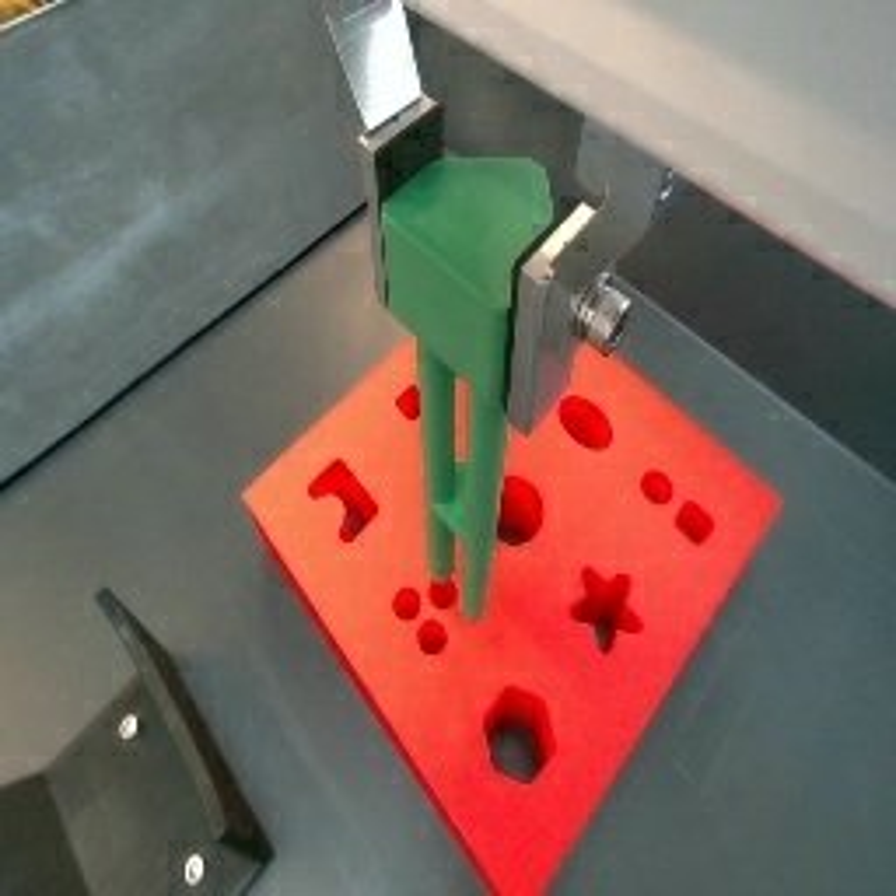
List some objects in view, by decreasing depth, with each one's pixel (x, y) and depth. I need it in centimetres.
1. red block with holes: [624, 526], 30.9 cm
2. black metal bracket: [145, 799], 29.2 cm

